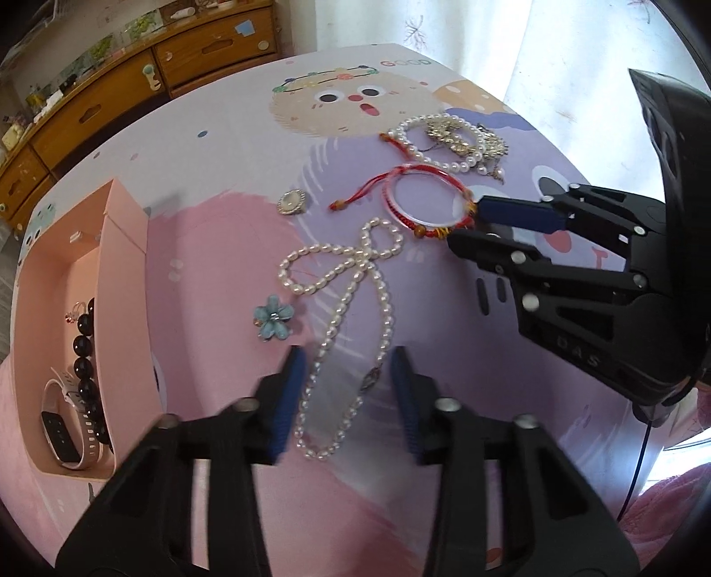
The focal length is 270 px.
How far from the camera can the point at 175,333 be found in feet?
0.430

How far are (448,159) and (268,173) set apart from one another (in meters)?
0.137

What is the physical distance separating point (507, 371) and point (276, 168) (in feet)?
0.652

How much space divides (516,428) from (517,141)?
266 mm

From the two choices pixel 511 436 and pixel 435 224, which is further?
pixel 435 224

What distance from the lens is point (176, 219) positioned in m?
0.164

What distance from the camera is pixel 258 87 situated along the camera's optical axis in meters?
0.245

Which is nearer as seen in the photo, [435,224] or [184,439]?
[184,439]

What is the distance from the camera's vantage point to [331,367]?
12.7 centimetres

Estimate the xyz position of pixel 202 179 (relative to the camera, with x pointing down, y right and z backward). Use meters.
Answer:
(-0.077, -0.113, -0.180)

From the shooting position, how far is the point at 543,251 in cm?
15.7

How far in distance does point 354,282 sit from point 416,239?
0.047m

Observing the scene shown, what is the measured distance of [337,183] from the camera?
176 millimetres

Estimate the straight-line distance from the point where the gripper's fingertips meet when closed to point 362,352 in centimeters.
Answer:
0.7

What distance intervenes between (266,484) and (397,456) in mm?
65

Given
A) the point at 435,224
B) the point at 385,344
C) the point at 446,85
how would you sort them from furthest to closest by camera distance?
the point at 446,85
the point at 435,224
the point at 385,344

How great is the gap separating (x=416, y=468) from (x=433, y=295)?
0.298 feet

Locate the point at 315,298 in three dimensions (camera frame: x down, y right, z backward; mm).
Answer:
(10, -17, -141)

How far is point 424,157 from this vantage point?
0.599 feet

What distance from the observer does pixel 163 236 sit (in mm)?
158

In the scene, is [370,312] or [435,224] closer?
[370,312]

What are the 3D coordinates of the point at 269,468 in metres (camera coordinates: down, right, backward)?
(0.091, -0.038, -0.104)

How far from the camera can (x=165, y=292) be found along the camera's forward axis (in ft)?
0.462

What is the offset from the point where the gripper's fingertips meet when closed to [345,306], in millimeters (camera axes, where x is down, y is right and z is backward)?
(-21, -1, -9)

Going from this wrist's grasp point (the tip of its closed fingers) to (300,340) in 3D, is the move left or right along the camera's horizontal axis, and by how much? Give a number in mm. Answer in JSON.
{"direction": "left", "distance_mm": 24}

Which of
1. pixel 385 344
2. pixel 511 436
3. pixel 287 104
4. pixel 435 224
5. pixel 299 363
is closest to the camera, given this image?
pixel 511 436

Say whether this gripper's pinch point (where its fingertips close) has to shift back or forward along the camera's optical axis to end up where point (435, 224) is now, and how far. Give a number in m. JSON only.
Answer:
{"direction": "forward", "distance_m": 0.030}
